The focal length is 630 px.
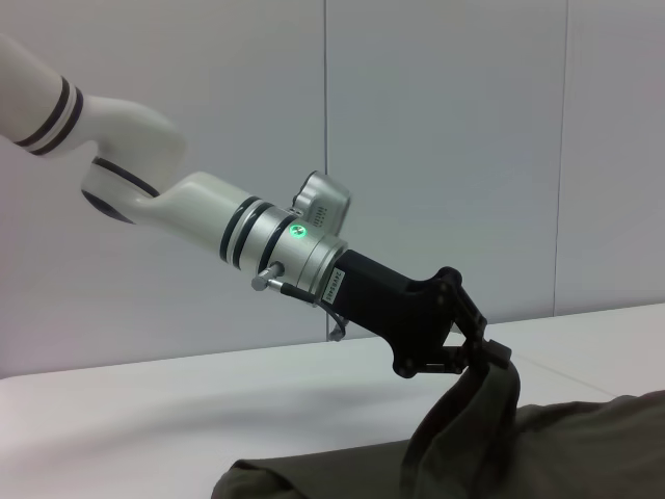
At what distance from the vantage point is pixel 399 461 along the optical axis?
0.479 metres

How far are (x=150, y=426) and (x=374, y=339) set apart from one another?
37.9 cm

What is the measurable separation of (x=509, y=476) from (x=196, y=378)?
0.388 m

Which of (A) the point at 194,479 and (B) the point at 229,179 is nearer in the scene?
(A) the point at 194,479

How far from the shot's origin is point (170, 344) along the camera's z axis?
2.623 ft

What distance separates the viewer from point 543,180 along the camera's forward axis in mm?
991

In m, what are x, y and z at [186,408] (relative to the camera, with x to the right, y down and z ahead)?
(-0.152, 0.157, 0.632)

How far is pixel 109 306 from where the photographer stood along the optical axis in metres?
0.765

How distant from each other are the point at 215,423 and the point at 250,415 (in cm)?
3.6

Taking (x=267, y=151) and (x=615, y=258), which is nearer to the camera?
(x=267, y=151)

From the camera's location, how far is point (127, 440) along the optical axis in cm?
55.8

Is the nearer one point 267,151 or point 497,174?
point 267,151

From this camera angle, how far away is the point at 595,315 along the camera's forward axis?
3.361ft

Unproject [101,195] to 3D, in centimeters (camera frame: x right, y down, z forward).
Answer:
(-19.4, -4.5, 51.8)

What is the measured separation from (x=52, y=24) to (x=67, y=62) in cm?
4.2

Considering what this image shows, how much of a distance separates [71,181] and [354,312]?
417 millimetres

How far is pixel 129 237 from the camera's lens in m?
0.764

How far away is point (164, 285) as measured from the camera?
78.7 centimetres

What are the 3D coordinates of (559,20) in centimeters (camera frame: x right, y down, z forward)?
(33.1, -34.6, 95.5)

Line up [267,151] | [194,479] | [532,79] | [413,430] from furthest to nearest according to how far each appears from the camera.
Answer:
[532,79] → [267,151] → [413,430] → [194,479]

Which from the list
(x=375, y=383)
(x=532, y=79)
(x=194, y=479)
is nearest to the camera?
(x=194, y=479)

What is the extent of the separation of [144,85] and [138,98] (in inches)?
0.65

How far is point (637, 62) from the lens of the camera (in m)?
1.022
